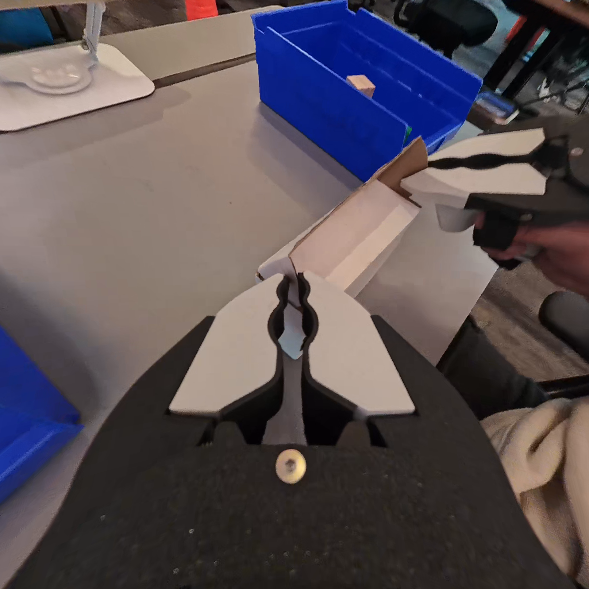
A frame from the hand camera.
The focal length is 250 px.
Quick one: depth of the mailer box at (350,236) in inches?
6.9 inches
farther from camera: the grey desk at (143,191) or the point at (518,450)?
The grey desk at (143,191)
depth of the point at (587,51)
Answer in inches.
43.9 inches
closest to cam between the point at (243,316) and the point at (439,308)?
The point at (243,316)
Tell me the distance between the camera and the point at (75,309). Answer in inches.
9.5 inches
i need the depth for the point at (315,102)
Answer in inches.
13.9 inches
